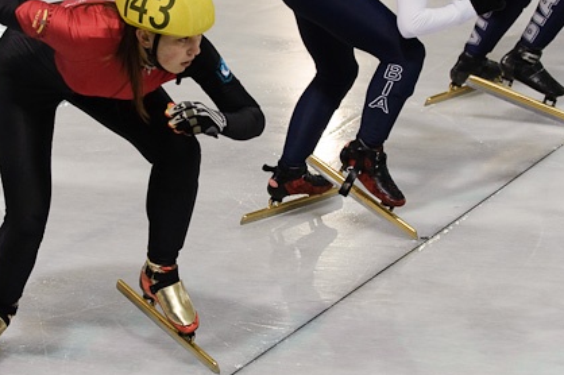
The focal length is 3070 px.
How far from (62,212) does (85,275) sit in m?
1.17

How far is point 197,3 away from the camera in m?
9.40

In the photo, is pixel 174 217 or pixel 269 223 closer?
pixel 174 217

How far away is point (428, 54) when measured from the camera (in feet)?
54.8

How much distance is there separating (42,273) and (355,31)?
5.15ft

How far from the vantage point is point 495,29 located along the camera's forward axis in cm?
1510

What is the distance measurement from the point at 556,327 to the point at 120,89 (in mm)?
2021

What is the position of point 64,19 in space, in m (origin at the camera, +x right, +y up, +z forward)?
(-0.69, 0.54, 9.76)

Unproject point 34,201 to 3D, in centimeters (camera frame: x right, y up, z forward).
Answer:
(-82, -5, 1010)

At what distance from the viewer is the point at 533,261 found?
473 inches

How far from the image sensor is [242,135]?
1009cm

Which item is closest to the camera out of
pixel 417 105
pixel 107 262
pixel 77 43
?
pixel 77 43

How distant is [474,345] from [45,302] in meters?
1.72

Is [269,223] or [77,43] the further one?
[269,223]

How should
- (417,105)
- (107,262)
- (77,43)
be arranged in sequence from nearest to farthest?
(77,43) → (107,262) → (417,105)

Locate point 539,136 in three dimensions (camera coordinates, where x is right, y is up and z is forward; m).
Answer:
(1.21, 0.24, 14.53)

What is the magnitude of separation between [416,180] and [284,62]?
9.93ft

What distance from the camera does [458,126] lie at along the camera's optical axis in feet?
48.7

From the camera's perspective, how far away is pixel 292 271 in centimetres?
1197

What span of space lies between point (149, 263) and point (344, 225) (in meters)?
2.12

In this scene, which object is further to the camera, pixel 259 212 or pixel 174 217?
pixel 259 212

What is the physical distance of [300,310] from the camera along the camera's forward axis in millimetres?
11349

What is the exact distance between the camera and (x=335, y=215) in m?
13.1
